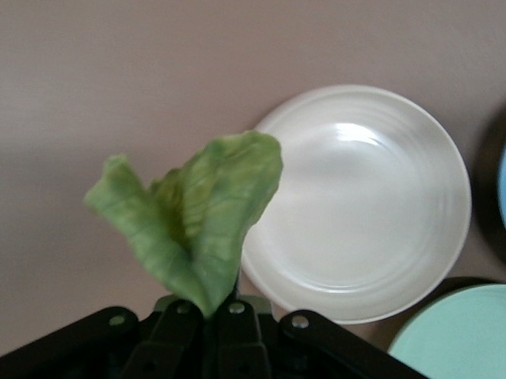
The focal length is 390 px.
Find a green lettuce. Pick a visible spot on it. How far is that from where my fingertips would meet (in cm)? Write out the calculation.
Where the fingertips would meet: at (219, 290), depth ~ 16.4 cm
Green lettuce: at (184, 225), depth ~ 13.5 cm
Forward = object depth - fingertip depth = 13.5 - 16.4 = -2.9 cm
Right of the fingertips ~ -1.0 cm
Down from the fingertips ~ -3.4 cm
Total distance = sqrt(forward**2 + right**2 + down**2) = sqrt((-2.9)**2 + (-1.0)**2 + (-3.4)**2) = 4.6 cm
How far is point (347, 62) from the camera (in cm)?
32.8
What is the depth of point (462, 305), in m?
0.334
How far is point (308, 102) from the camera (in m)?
0.307
